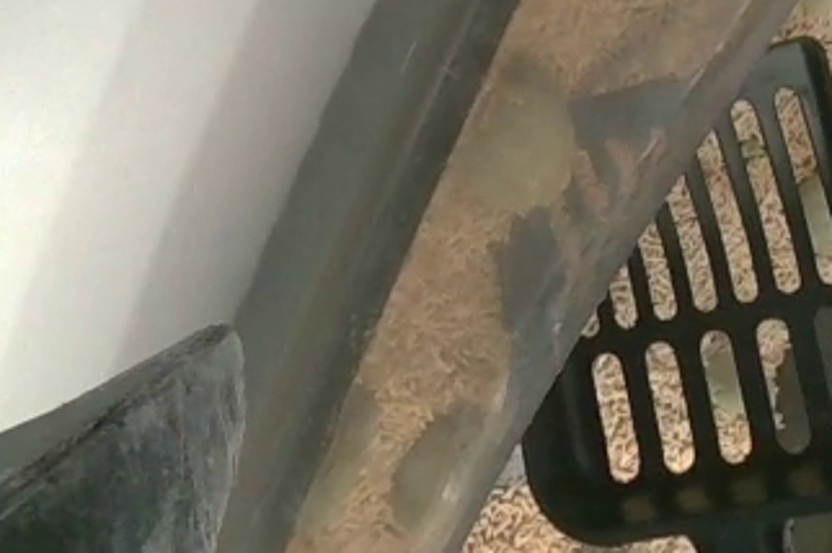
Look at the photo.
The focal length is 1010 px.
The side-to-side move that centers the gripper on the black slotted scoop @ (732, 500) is five centimetres right.
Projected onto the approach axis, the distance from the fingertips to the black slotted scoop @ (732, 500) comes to two centimetres.
